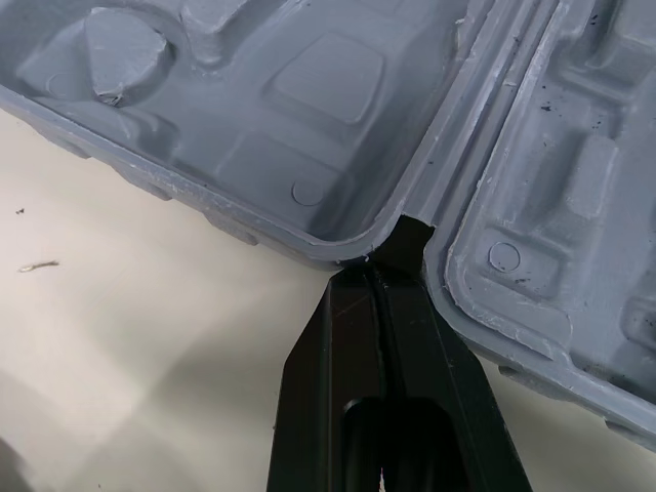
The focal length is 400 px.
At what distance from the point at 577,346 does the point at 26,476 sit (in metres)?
0.133

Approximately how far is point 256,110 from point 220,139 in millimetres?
14

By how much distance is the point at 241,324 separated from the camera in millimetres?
105

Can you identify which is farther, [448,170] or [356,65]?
[356,65]

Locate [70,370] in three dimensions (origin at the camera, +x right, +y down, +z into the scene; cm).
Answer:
(-6.7, 3.2, 10.2)

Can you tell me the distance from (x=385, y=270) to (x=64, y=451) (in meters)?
0.089

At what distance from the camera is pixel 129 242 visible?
112 mm

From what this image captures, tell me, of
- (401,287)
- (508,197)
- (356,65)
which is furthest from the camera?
(356,65)

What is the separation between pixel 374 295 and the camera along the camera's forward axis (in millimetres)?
75

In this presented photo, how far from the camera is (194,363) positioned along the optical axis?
4.05 inches

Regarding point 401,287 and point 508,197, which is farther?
point 508,197

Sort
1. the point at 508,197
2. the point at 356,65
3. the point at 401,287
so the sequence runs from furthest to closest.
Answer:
the point at 356,65 > the point at 508,197 > the point at 401,287

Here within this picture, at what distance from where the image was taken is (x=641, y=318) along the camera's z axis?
0.313 ft

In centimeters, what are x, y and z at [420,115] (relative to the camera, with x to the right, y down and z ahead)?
(2.7, -3.8, 11.6)

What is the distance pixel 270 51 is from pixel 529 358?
109mm

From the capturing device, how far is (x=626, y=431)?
0.079 m

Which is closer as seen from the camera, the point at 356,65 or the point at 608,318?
the point at 608,318

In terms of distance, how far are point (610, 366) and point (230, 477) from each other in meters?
0.092

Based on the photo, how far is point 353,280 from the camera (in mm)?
79

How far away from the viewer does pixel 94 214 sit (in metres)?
0.113

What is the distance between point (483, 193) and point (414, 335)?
46mm

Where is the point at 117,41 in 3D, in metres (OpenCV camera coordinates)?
(-0.060, -0.058, 0.113)

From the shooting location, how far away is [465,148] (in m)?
0.096
